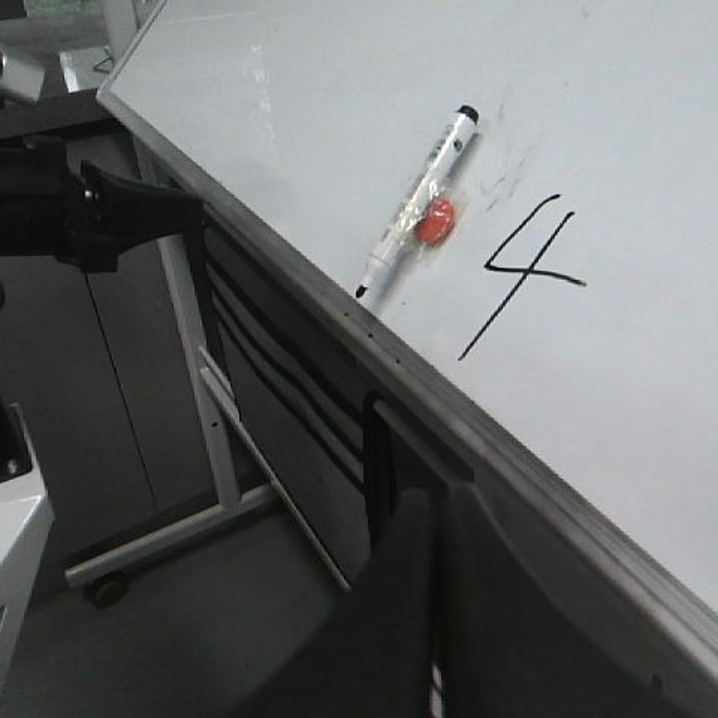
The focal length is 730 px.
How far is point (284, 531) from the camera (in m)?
1.443
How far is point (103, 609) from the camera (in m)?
1.314
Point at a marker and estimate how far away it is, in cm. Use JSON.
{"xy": [452, 145], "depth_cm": 42.5}
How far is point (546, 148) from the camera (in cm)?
40.2
